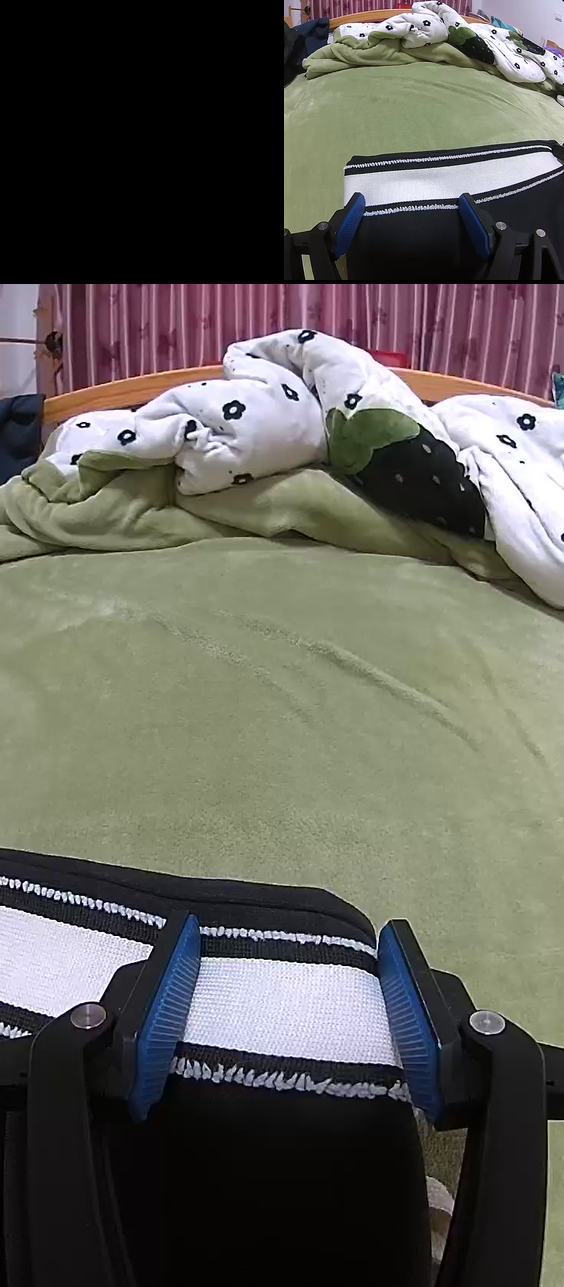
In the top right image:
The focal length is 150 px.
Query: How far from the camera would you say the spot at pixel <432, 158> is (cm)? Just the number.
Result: 13.1
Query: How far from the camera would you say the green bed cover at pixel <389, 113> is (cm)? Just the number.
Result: 25.6
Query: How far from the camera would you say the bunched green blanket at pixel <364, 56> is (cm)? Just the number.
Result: 44.7
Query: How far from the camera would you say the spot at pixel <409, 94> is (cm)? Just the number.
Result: 31.2
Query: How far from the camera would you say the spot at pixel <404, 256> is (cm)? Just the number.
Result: 8.3
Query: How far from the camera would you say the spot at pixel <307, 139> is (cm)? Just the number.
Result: 19.8
